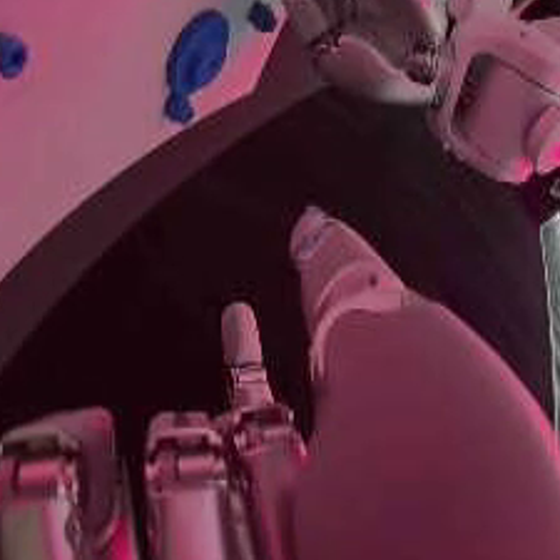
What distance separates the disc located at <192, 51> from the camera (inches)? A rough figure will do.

10 in

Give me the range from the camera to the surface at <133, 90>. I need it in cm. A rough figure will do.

23 cm

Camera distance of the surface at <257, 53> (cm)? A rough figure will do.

37 cm

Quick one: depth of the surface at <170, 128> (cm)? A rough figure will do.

31 cm

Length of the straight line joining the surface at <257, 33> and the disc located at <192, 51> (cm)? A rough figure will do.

12 cm

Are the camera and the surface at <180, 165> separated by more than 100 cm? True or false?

false

